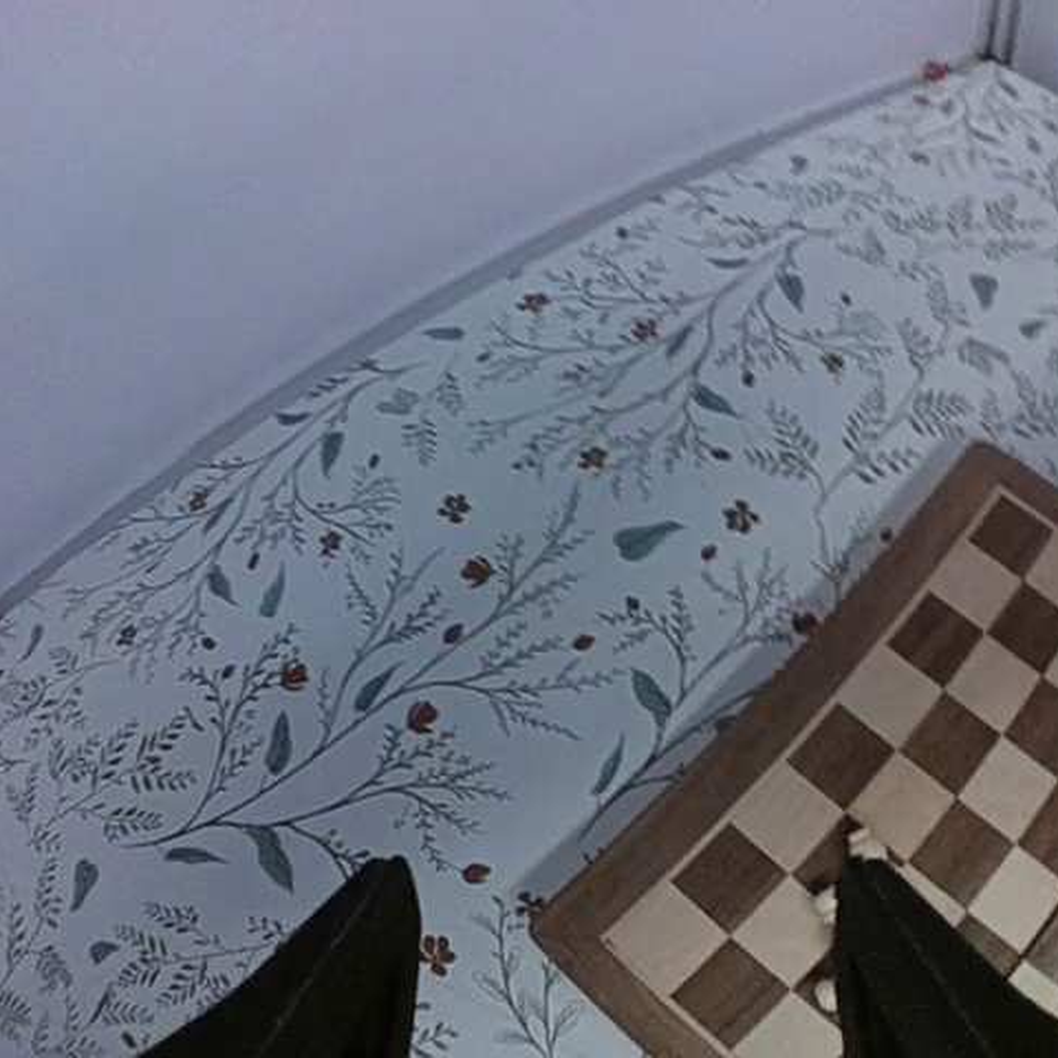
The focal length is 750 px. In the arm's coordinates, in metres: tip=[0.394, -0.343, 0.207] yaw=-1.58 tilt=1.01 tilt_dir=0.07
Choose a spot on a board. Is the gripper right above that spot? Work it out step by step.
Board: at (1019, 704)
Spot straight below the gripper: (690, 921)
Offset right in the picture ≈ 0.131 m
Offset up in the picture ≈ 0.070 m
Picture right, in the arm's axes = (cos(yaw), sin(yaw)) = (cos(-1.58), sin(-1.58)) = (-0.009, -1.000)
Picture up, in the arm's axes = (-sin(yaw), cos(yaw)) = (1.000, -0.009)
Move = offset right × picture right + offset up × picture up = 0.131 × (-0.009, -1.000) + 0.070 × (1.000, -0.009) = (0.069, -0.132) m
Goal = tip + move = (0.394, -0.343) + (0.069, -0.132) = (0.463, -0.475) m
Distance to move = √(0.069² + (-0.132)²) = 0.149 m
Lined up (within 0.02 m)? 0.149 ≥ 0.02, so no
